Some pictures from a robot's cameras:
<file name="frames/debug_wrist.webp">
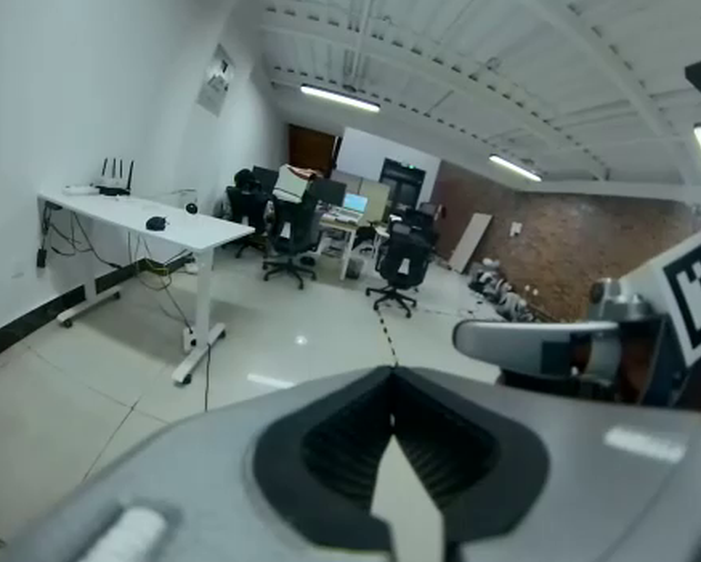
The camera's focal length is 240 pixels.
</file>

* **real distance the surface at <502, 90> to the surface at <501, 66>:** 0.46 m.
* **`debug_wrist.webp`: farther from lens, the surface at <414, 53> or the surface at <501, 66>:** The surface at <414, 53>.
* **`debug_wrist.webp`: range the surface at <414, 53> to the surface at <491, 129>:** 2.01 m.
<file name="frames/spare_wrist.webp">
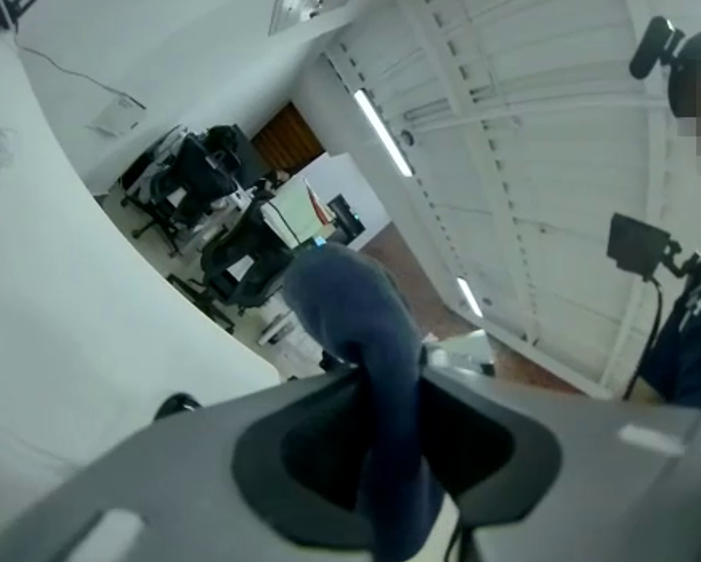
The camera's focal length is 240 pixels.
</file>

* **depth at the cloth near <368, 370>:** 0.09 m.
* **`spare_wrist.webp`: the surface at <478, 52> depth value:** 1.20 m.
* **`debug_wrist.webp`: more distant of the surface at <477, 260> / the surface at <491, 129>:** The surface at <477, 260>.
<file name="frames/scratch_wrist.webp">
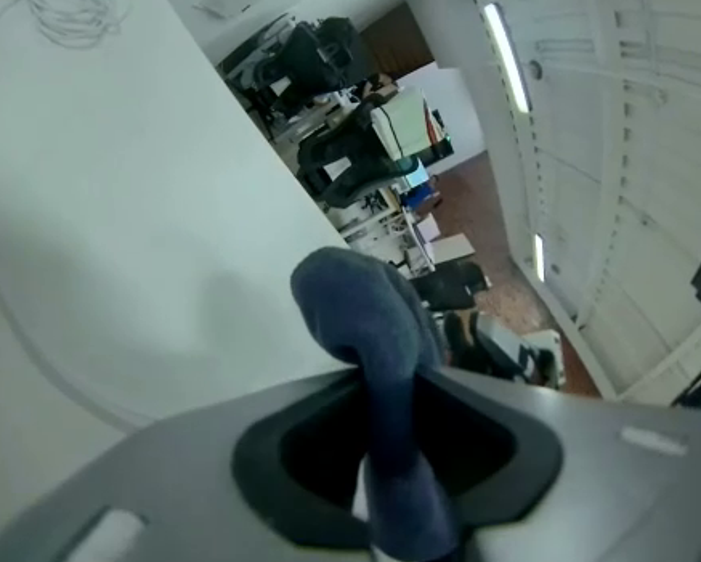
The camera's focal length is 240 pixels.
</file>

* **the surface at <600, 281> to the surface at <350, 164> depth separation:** 1.02 m.
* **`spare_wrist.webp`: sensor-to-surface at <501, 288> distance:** 3.68 m.
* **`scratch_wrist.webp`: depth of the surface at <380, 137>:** 1.11 m.
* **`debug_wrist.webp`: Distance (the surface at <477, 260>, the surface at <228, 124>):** 6.05 m.
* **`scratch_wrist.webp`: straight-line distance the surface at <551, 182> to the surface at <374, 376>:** 4.04 m.
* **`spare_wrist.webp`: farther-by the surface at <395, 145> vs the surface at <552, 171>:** 0.94 m.
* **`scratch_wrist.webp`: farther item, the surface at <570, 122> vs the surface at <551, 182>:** The surface at <551, 182>.
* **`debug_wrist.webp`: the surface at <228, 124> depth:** 2.25 m.
